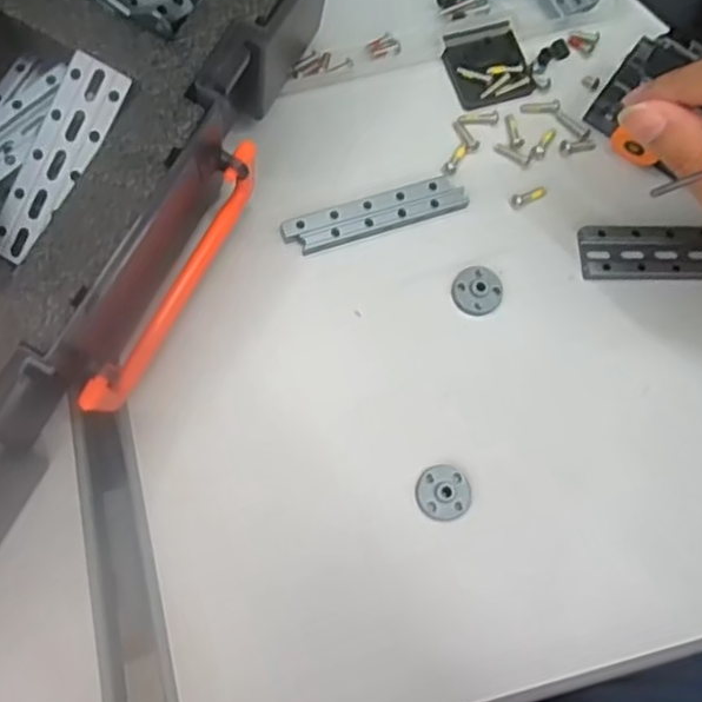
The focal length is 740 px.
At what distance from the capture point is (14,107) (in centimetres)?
26.7

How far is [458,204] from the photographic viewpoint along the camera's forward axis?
33.7 cm

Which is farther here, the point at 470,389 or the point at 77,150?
the point at 470,389

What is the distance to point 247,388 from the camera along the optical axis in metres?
0.318

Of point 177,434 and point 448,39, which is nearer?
point 177,434

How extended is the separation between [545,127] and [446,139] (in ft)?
0.160

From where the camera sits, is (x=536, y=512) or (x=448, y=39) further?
(x=448, y=39)

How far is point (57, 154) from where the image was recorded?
0.844ft

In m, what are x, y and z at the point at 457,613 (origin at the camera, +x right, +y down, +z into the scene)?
(0.042, 0.104, 0.305)

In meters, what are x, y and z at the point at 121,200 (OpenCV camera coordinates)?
(-0.080, -0.052, 0.249)

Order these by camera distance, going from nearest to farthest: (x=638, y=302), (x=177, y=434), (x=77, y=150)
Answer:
(x=77, y=150) → (x=177, y=434) → (x=638, y=302)

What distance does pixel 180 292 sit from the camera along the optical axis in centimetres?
30.2

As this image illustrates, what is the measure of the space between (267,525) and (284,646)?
0.046 meters

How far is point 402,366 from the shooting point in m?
0.321

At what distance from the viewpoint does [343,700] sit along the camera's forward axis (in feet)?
0.978

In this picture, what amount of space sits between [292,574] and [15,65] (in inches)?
9.13

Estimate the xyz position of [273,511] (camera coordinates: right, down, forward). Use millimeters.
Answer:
(-33, 66, 312)

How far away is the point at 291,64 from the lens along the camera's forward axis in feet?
1.110

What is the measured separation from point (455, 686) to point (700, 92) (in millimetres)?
236

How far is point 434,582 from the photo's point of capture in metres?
0.308

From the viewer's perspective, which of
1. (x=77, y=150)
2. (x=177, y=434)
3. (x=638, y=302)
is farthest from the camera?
(x=638, y=302)

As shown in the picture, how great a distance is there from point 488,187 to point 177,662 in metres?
0.241

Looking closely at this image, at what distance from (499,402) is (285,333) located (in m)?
0.097
